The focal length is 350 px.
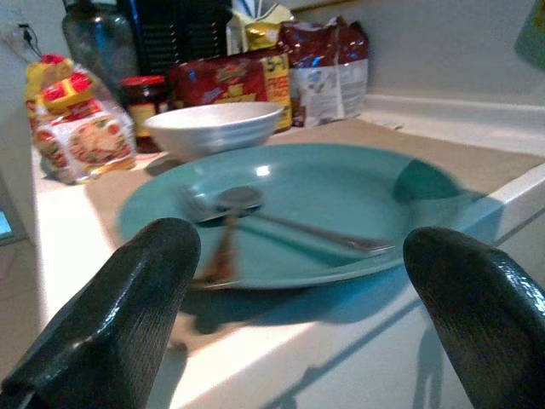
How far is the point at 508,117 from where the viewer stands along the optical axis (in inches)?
18.46

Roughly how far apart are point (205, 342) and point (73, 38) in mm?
507

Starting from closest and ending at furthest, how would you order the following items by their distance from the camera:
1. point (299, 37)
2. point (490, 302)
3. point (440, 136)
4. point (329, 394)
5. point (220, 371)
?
point (490, 302) → point (220, 371) → point (329, 394) → point (440, 136) → point (299, 37)

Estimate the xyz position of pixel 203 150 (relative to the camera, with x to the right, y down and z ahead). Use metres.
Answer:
(-0.072, -0.055, 0.347)

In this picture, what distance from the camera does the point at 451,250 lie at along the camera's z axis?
8.2 centimetres

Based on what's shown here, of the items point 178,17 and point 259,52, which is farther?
point 178,17

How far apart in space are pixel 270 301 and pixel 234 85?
0.39 metres

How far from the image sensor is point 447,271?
0.08 meters

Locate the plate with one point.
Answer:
(311, 192)

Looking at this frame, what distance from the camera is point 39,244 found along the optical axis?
0.921 ft

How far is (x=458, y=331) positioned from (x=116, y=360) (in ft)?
0.23

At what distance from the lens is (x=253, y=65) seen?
1.693 ft

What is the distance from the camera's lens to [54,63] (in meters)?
0.40

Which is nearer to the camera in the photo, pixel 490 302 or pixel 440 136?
pixel 490 302

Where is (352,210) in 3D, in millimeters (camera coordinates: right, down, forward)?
(59, 4, 264)

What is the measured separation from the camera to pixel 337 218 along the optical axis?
257mm

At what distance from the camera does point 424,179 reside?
25.8cm

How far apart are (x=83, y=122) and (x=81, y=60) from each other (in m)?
0.15
